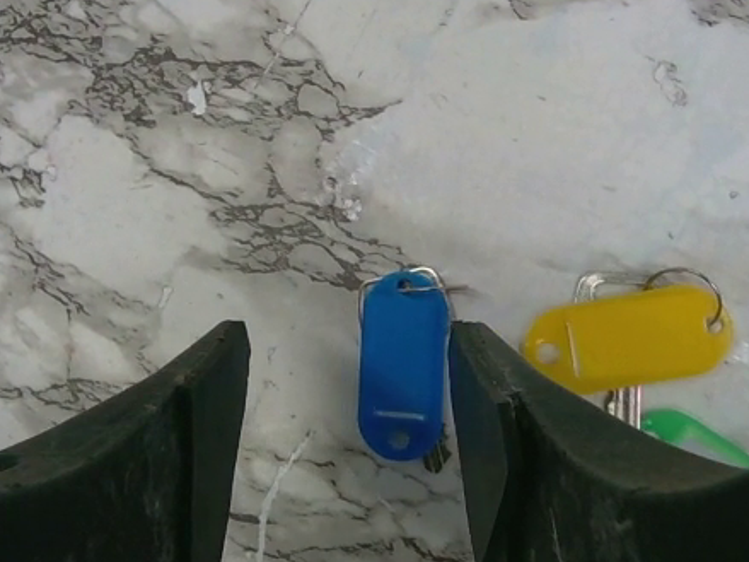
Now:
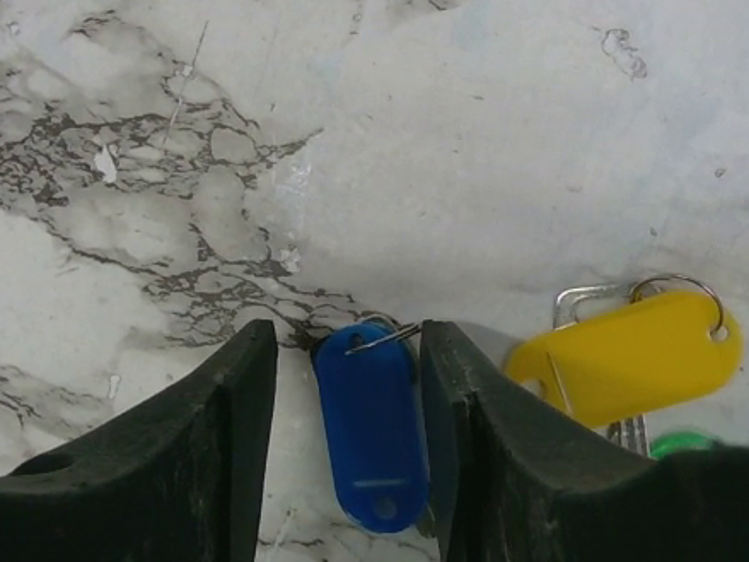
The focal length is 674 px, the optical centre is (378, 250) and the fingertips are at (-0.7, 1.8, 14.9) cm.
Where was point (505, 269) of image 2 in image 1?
[540, 246]
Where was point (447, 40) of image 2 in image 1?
[523, 45]
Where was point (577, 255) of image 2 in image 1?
[603, 244]
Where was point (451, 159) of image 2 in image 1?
[509, 146]
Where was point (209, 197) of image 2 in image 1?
[287, 142]
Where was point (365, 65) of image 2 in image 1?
[449, 54]
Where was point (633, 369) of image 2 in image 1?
[637, 346]
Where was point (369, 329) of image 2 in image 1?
[417, 277]
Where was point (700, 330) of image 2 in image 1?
[699, 321]
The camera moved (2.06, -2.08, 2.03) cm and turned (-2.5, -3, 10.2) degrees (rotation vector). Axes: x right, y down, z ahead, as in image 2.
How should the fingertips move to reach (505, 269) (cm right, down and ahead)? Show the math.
Same point in image 1: (540, 246)
Lens distortion: small
Without the rotation = (540, 246) rotated by (2.5, 3, -10.2) degrees = (572, 184)
Parallax in y = 184 − 269 = -85 px
Pixels from centre = 184 − 250 = -66 px
Depth = (focal length × move down − pixels from centre × move ahead) / parallax = (674 × (-2.08) − (-66) × 2.03) / (-85) = (-1401.92 − (-133.98)) / (-85) = -1267.94 / (-85) = 14.9 cm
Right of the camera = (x − centre x) × depth / focal length = (505 − 378) × 14.9 / 674 = 2.8 cm
Down from the camera = (y − centre y) × depth / focal length = (269 − 250) × 14.9 / 674 = 0.4 cm
Offset = (right, down, depth) − fingertips = (2.8, 0.4, 14.9) − (-0.7, 1.8, 14.9) = (3.5, -1.4, 0.0) cm
If I closed now, would that point be between the fingertips? maybe
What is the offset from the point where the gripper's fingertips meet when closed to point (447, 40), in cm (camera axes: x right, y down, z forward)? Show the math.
Same point in image 1: (523, 45)
Lens distortion: small
Without the rotation = (523, 45) rotated by (2.5, 3, -10.2) degrees = (520, -16)
Parallax in x = 520 − 447 = 73 px
Pixels from centre = 520 − 378 = 142 px
Depth = (focal length × move right − pixels from centre × move ahead) / parallax = (674 × 2.06 − 142 × 2.03) / 73 = (1388.44 − 288.26) / 73 = 1100.18 / 73 = 15.1 cm
Right of the camera = (x − centre x) × depth / focal length = (447 − 378) × 15.1 / 674 = 1.5 cm
Down from the camera = (y − centre y) × depth / focal length = (40 − 250) × 15.1 / 674 = -4.7 cm
Offset = (right, down, depth) − fingertips = (1.5, -4.7, 15.1) − (-0.7, 1.8, 14.9) = (2.2, -6.5, 0.2) cm
If I closed now, would that point be between the fingertips? no
